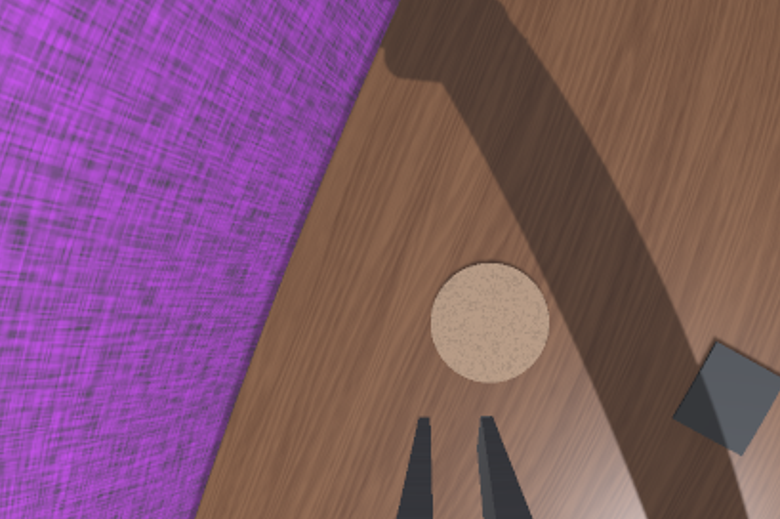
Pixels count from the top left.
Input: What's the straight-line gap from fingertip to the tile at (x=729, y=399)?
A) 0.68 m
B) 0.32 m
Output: B)
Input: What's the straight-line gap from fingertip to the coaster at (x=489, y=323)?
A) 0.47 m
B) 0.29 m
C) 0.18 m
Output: B)
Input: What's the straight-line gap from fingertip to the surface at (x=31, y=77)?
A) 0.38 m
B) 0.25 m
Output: A)
